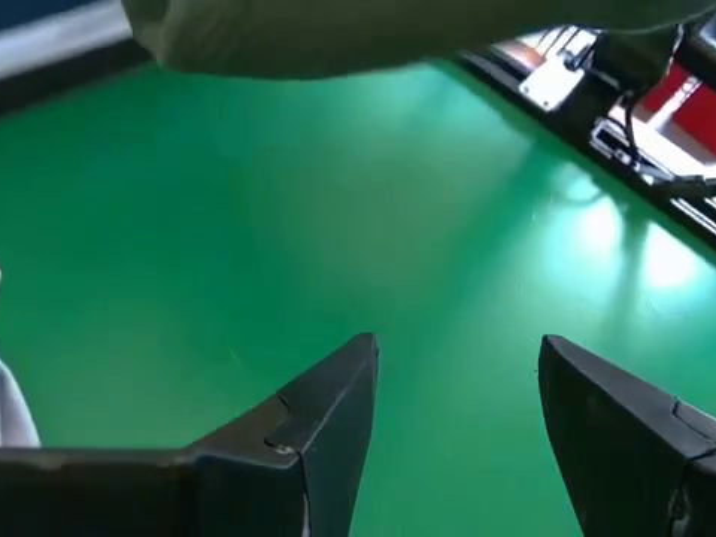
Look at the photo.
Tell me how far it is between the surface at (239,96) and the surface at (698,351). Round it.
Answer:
54 centimetres
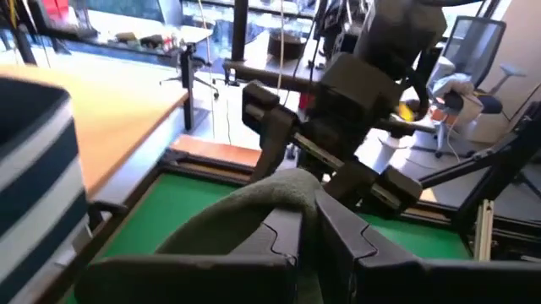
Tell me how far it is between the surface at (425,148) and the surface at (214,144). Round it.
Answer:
247 centimetres
